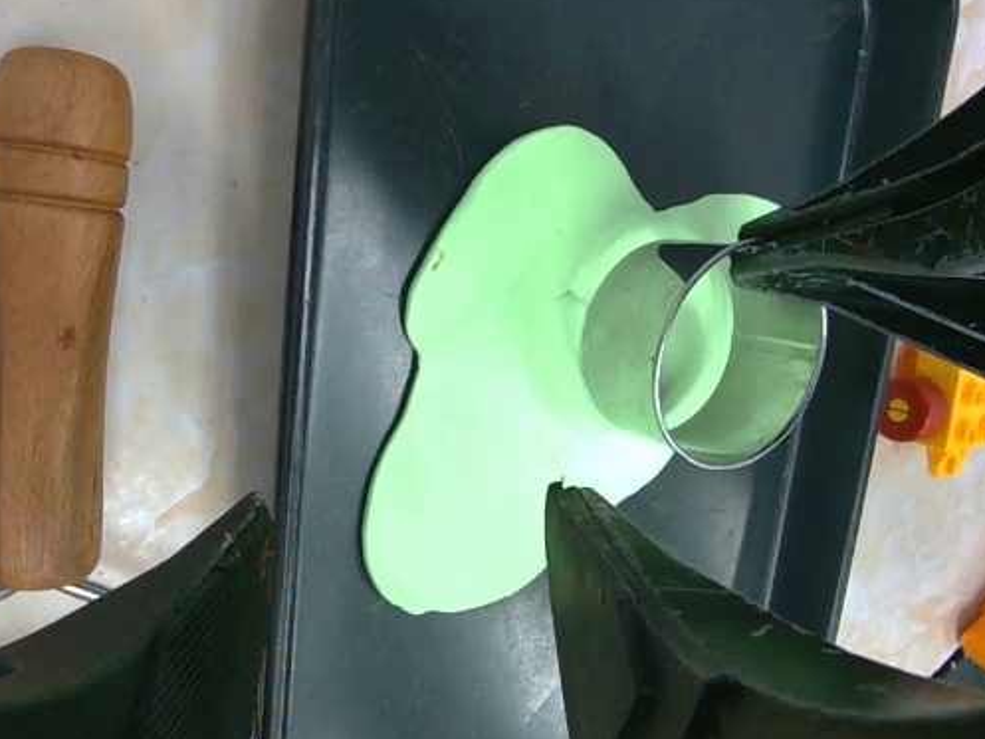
Operator: If I push the rolling pin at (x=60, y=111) from its left side, will it move toward the centre or away from the centre of the photo?
A) toward the centre B) away from the centre
Robot: A
Operator: The rolling pin should sit in the middle of the final image. Trimming is not allowed, only adding canvas: which side, left or right?
A) left B) right
Robot: A
Operator: If this photo were cropped to just its left half, would most of the tray at (x=738, y=42) survive the crop?
A) yes B) no
Robot: B
